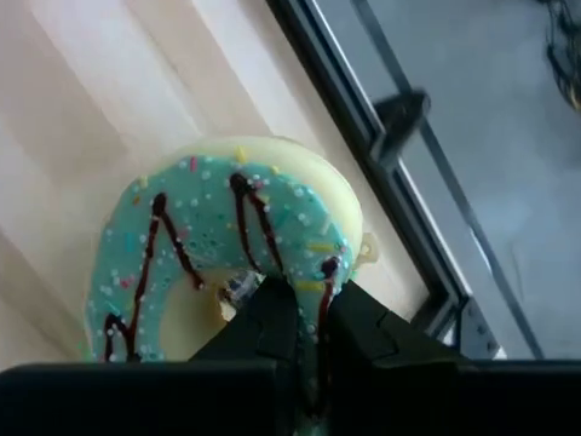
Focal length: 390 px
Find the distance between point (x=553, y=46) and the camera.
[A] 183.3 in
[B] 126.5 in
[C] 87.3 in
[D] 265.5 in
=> [C]
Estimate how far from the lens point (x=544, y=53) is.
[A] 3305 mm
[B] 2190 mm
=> [B]
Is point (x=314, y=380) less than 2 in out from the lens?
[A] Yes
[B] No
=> [B]
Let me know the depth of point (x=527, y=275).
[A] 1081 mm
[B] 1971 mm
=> [B]
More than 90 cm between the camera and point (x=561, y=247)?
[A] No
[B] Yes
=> [B]
